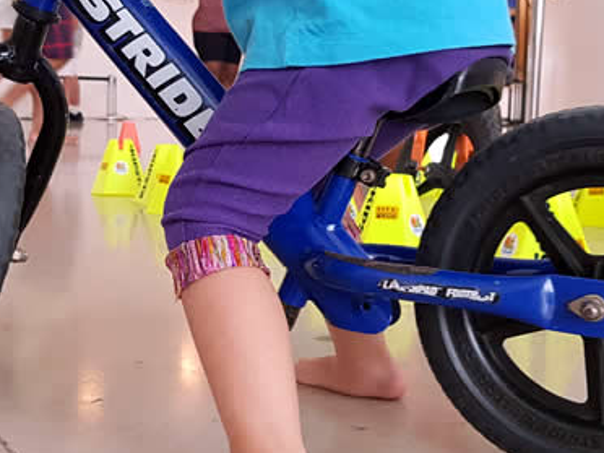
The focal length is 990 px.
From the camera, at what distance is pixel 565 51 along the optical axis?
9497 mm

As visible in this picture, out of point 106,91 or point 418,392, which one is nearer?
point 418,392

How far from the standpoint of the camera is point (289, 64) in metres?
1.03

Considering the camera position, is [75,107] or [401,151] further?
[75,107]

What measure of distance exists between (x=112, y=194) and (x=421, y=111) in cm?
260

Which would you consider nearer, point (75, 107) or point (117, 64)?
point (117, 64)

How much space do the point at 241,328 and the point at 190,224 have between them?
0.42 ft

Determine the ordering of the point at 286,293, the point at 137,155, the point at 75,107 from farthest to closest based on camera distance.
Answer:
1. the point at 75,107
2. the point at 137,155
3. the point at 286,293

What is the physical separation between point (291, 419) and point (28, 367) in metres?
0.63

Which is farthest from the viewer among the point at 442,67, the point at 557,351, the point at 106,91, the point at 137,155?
the point at 106,91

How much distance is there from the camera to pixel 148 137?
290 inches

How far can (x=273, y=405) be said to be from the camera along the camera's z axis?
1036 mm

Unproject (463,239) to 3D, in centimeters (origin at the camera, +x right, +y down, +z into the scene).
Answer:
(20, 2, 122)

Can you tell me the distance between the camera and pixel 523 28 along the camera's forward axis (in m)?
8.70

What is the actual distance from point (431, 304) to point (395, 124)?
0.22 m

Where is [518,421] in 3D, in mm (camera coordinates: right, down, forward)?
(259, 233, 1196)

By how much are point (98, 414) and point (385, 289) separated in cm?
44

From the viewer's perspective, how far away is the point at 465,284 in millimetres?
1166

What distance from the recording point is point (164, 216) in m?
1.12

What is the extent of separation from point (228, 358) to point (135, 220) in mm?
2064

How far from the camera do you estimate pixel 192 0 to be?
10.9 meters

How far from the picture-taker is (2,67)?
140cm

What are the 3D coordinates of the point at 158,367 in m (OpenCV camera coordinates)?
(-0.22, 0.22, 1.55)
